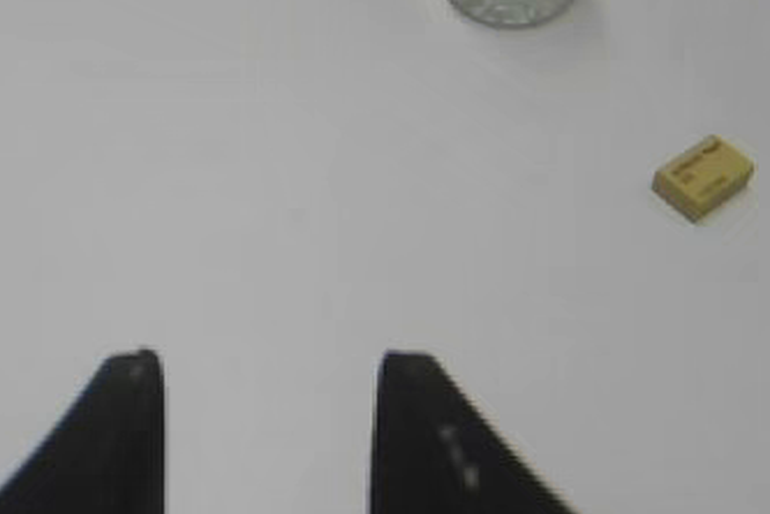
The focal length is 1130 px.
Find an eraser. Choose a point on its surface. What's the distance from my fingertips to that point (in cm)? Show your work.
Where the fingertips would meet: at (261, 432), depth: about 12.0 cm
Eraser: at (711, 172), depth: about 43.3 cm
Forward = object depth - fingertip depth = 43.3 - 12.0 = 31.3 cm
Right of the fingertips: about 17.6 cm
Down from the fingertips: about -1.6 cm
Straight-line distance = sqrt(forward^2 + right^2 + down^2) = sqrt(31.3^2 + 17.6^2 + (-1.6)^2) = 35.9 cm
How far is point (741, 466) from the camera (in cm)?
36.6
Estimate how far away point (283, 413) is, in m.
0.379
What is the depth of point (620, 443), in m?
0.371
